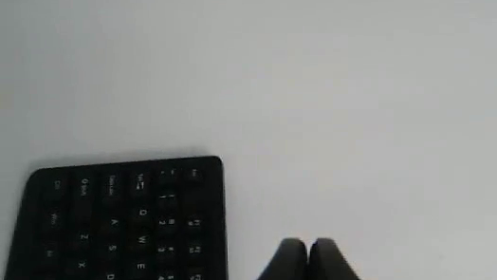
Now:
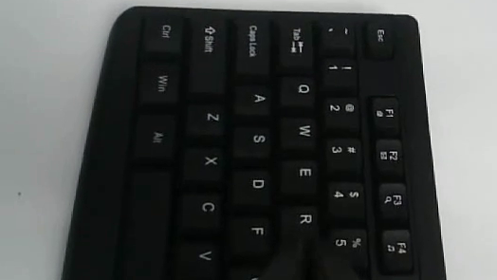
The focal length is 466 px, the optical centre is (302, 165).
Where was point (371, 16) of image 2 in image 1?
[189, 159]
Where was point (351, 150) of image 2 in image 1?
[171, 249]
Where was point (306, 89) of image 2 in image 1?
[145, 212]
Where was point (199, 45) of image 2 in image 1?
[78, 191]
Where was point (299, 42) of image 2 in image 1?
[141, 182]
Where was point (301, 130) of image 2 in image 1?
[140, 239]
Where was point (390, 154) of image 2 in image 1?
[195, 249]
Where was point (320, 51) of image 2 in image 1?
[155, 186]
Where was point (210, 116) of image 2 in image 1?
[82, 236]
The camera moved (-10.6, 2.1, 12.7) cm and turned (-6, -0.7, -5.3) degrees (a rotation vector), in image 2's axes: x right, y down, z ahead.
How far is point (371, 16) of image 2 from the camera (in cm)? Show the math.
In image 1: (189, 159)
Lens distortion: small
With the camera's turn undone = (189, 159) rotated by (6, 0.7, 5.3) degrees = (197, 100)
Shift in x = 197 - 371 = -174 px
Pixels from centre = 197 - 302 = -105 px
Depth = (focal length × move right - pixels from centre × move ahead) / shift = (466 × (-10.6) - (-105) × 12.7) / (-174) = (-4939.6 - (-1333.5)) / (-174) = -3606.1 / (-174) = 20.7 cm
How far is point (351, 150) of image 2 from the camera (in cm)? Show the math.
In image 1: (171, 249)
Lens distortion: small
With the camera's turn undone = (171, 249) rotated by (6, 0.7, 5.3) degrees = (174, 187)
Shift in x = 174 - 351 = -177 px
Pixels from centre = 174 - 302 = -128 px
Depth = (focal length × move right - pixels from centre × move ahead) / shift = (466 × (-10.6) - (-128) × 12.7) / (-177) = (-4939.6 - (-1625.6)) / (-177) = -3314 / (-177) = 18.7 cm
